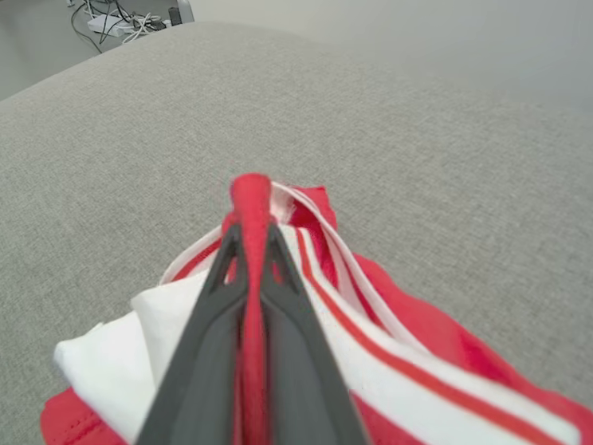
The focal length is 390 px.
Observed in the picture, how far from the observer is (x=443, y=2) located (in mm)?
553

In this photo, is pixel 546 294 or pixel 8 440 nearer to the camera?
pixel 8 440

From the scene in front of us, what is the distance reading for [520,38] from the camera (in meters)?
0.519

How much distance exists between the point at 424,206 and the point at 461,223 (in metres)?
0.020

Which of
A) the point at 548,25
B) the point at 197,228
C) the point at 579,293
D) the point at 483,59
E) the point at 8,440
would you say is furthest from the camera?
the point at 483,59

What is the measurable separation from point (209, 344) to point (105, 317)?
0.130 meters

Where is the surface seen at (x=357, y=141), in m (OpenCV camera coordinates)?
(0.039, -0.053, 0.262)

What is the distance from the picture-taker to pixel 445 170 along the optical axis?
235 mm

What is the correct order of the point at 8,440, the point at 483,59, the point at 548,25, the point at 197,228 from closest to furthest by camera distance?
the point at 8,440, the point at 197,228, the point at 548,25, the point at 483,59

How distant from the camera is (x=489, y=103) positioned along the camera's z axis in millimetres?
295

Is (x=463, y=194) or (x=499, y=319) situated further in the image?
(x=463, y=194)

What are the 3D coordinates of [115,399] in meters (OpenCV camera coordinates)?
(-0.063, 0.061, 0.131)

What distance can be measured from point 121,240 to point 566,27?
553 millimetres

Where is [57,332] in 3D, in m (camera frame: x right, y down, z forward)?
(-0.110, 0.051, 0.171)

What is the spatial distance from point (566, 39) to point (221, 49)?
0.413 metres

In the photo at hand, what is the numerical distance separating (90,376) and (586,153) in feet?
0.934

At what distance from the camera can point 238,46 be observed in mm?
413

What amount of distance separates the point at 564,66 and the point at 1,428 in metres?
0.640

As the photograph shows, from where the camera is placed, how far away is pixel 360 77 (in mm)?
340

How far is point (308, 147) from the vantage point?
25.9 centimetres

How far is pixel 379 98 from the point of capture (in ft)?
0.999

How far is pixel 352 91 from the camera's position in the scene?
318 mm
